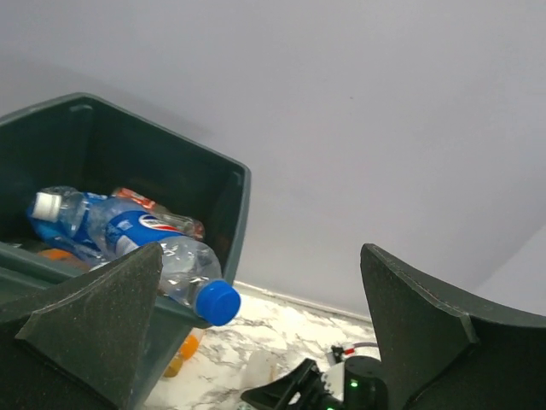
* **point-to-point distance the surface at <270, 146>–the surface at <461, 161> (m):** 0.41
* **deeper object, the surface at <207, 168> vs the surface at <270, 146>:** surface at <270, 146>
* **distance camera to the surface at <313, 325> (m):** 0.82
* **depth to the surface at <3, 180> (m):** 0.36
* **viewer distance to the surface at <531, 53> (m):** 0.59
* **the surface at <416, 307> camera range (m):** 0.09
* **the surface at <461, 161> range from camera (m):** 0.70
